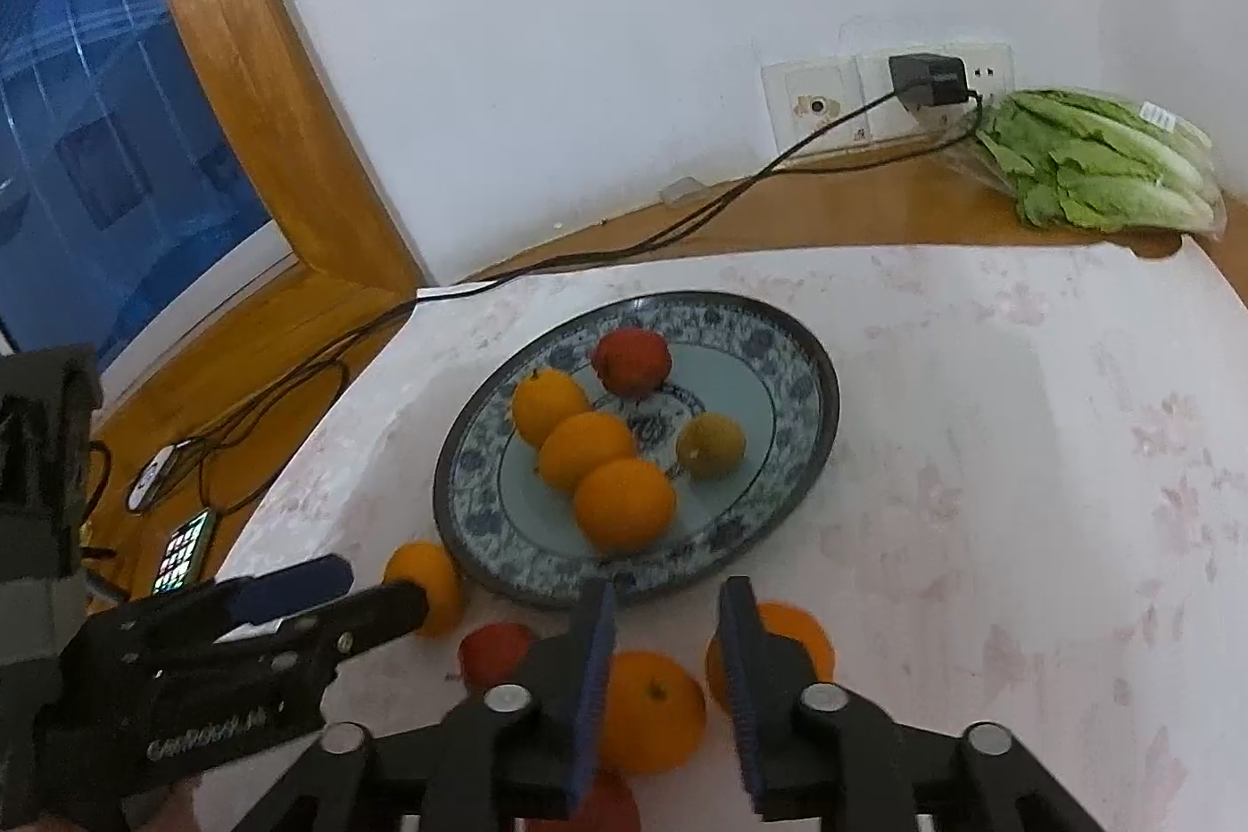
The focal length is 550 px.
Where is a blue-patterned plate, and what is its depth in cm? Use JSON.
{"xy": [746, 363], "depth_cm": 24.3}
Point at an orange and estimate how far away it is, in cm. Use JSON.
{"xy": [657, 717], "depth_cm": 12.8}
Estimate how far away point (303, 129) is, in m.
0.303
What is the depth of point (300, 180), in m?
0.332
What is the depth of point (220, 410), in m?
0.450
